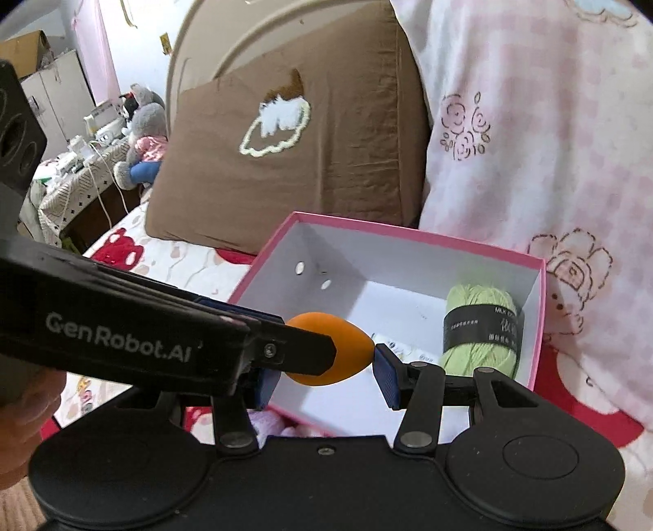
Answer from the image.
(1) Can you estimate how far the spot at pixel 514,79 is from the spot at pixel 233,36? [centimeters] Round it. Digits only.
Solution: 54
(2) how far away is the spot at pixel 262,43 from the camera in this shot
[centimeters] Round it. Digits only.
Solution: 42
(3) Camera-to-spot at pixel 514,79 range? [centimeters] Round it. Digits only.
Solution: 17
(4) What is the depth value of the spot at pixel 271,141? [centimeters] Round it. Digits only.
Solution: 39
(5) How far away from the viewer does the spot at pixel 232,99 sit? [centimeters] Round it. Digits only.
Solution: 46
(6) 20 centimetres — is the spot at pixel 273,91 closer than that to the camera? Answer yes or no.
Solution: No
